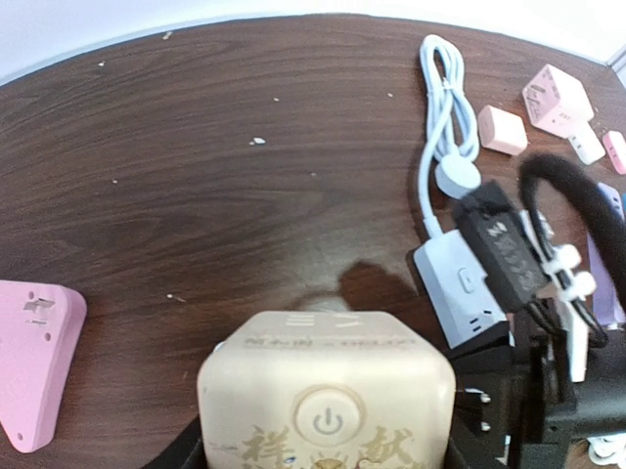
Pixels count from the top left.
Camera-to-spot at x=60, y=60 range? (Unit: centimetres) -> about 26.2 centimetres
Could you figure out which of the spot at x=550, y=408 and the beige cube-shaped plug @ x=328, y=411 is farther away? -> the spot at x=550, y=408
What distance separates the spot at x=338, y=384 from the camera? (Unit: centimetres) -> about 6.1 centimetres
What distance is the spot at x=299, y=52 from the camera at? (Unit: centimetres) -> about 29.7 centimetres
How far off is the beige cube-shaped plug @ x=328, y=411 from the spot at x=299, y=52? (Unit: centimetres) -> about 33.0 centimetres
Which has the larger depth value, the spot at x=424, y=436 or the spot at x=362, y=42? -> the spot at x=362, y=42
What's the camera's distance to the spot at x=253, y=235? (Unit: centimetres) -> about 23.9 centimetres
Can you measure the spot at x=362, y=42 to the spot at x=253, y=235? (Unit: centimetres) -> about 24.7 centimetres
